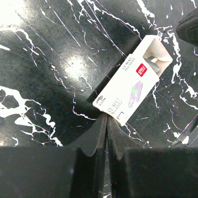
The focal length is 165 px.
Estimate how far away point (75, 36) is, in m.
0.119
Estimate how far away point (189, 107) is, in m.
0.199
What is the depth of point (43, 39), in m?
0.111
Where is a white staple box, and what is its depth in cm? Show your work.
Position in the image: (130, 82)
Opposite edges: (108, 114), (161, 43)
Span in the image = sqrt((161 - 108)**2 + (114 - 43)**2) = 89 px
Actual span ~ 7.1 cm
Depth = focal length * actual span / span in the image = 165 * 7.1 / 89 = 13.2 cm
